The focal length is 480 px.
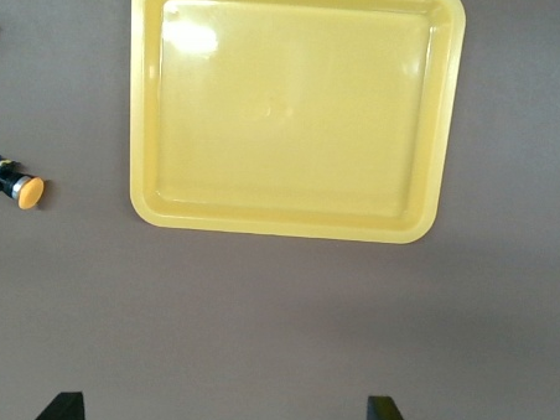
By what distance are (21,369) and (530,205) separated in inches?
25.52

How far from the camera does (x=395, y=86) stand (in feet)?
1.725

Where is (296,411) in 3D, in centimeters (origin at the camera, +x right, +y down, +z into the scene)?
(2.1, 25.8, 60.1)

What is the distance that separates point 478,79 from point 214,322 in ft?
1.332

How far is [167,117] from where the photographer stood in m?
0.528

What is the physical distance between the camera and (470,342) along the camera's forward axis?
1.919 ft

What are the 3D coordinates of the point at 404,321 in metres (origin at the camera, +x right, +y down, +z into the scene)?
(0.150, 0.135, 0.579)

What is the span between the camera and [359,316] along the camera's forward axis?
577 millimetres

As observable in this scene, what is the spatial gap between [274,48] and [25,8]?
0.881ft

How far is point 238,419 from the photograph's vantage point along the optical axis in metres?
0.603

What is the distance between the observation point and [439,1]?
489mm

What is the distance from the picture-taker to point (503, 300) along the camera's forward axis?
0.575 meters

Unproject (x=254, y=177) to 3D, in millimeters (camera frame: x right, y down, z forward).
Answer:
(-29, -36, 543)

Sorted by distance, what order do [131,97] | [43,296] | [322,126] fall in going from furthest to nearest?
1. [43,296]
2. [322,126]
3. [131,97]

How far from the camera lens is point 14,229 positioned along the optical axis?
0.551 meters

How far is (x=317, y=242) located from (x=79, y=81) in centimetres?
32.0

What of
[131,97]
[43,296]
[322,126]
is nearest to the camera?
[131,97]

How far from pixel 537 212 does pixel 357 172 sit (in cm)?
21.2

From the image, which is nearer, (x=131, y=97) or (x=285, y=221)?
(x=131, y=97)

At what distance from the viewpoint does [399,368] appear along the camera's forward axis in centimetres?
59.1

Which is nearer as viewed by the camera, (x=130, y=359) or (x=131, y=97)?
(x=131, y=97)

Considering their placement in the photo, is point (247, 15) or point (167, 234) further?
point (167, 234)
